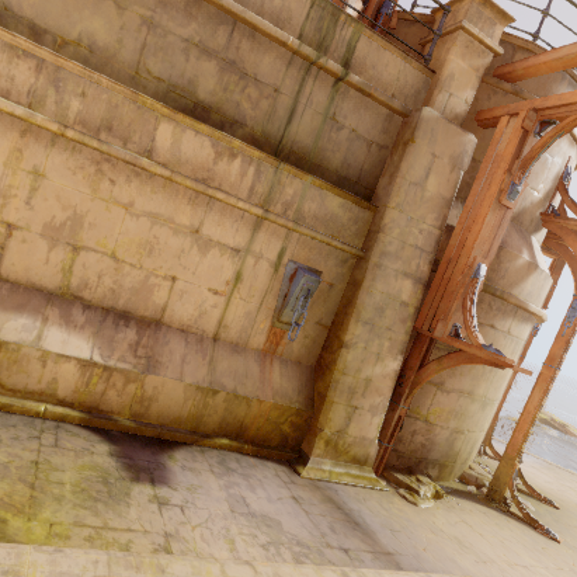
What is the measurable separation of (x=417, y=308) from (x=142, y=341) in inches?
157

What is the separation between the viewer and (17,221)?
4.71 meters

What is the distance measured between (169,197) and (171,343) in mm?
1832

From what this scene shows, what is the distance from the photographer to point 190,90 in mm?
5464

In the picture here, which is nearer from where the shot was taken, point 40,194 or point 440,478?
point 40,194

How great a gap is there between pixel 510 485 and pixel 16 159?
8787 mm

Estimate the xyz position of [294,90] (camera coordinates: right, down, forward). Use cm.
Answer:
(4, -259, 605)

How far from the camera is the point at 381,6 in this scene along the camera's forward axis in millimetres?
7636

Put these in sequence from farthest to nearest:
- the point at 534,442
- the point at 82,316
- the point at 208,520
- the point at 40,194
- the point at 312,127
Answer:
the point at 534,442 → the point at 312,127 → the point at 82,316 → the point at 40,194 → the point at 208,520

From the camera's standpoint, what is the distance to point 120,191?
16.8ft

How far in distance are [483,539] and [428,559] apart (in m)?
1.60

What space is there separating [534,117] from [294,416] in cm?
521

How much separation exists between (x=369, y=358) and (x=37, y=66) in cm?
543

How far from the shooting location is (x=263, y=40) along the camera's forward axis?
5.74m

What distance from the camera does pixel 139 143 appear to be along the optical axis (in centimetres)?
513

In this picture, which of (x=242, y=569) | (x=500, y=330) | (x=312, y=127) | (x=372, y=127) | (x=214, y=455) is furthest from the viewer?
(x=500, y=330)

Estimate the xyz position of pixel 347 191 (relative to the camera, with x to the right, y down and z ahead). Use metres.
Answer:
(0.79, -1.34, 6.48)

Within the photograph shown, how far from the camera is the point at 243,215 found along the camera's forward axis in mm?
5856

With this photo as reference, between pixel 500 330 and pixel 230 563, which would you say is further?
pixel 500 330

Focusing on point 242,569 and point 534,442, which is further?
point 534,442

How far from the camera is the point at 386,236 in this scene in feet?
21.3

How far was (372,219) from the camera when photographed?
6710 mm

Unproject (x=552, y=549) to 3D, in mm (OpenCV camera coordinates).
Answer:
(3841, 3862, 6988)
